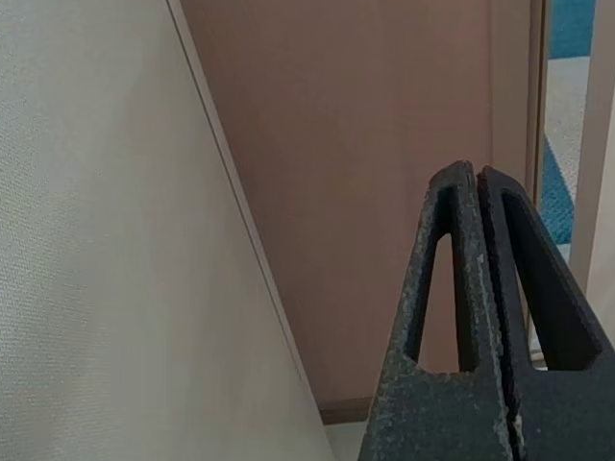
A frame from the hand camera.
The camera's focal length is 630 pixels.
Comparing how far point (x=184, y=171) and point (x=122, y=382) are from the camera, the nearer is point (x=122, y=382).
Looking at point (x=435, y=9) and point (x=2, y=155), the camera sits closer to point (x=2, y=155).
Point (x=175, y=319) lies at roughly 0.418 metres from the camera.
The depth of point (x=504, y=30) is 0.556 metres.
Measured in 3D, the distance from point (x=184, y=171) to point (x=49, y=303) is 0.180 metres.
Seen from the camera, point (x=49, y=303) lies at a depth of 0.292 metres.
